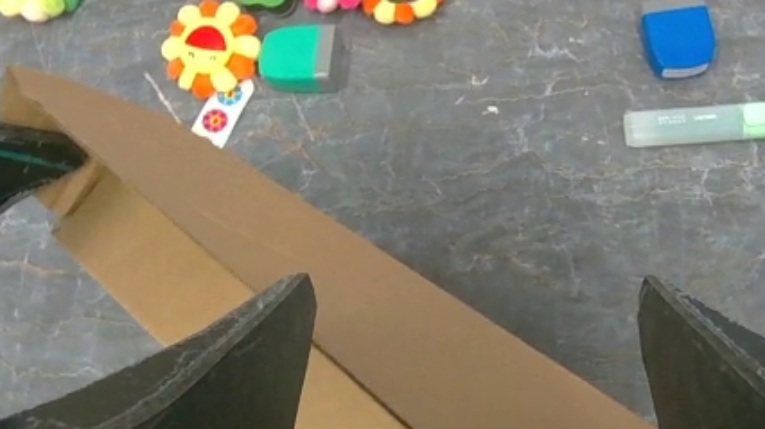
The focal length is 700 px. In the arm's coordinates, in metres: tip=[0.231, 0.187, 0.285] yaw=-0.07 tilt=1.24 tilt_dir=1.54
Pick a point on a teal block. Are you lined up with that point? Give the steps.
Teal block: pixel (300, 58)
Where the gripper would land if lowered vertically: (529, 406)
Offset right in the image ~ -0.145 m
Offset up in the image ~ 0.224 m
Image right, in the arm's axes = (cos(yaw), sin(yaw)) = (cos(-0.07), sin(-0.07)) = (0.998, -0.070)
Image up, in the arm's axes = (-sin(yaw), cos(yaw)) = (0.070, 0.998)
Move = offset right * image right + offset up * image up = -0.145 * (0.998, -0.070) + 0.224 * (0.070, 0.998) = (-0.129, 0.234) m
New position = tip + move = (0.231, 0.187) + (-0.129, 0.234) = (0.102, 0.421) m
Distance to move = sqrt((-0.129)**2 + 0.234**2) = 0.267 m
Lined up (within 0.02 m)? 0.267 >= 0.02, so no
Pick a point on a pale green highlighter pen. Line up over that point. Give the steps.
Pale green highlighter pen: pixel (764, 121)
Where the gripper would land if lowered vertically: (529, 406)
Offset right in the image ~ 0.151 m
Offset up in the image ~ 0.165 m
Image right, in the arm's axes = (cos(yaw), sin(yaw)) = (cos(-0.07), sin(-0.07)) = (0.998, -0.070)
Image up, in the arm's axes = (-sin(yaw), cos(yaw)) = (0.070, 0.998)
Move = offset right * image right + offset up * image up = 0.151 * (0.998, -0.070) + 0.165 * (0.070, 0.998) = (0.162, 0.154) m
New position = tip + move = (0.231, 0.187) + (0.162, 0.154) = (0.393, 0.341) m
Distance to move = sqrt(0.162**2 + 0.154**2) = 0.224 m
Lined up before the move (within 0.02 m)? 0.224 >= 0.02, so no
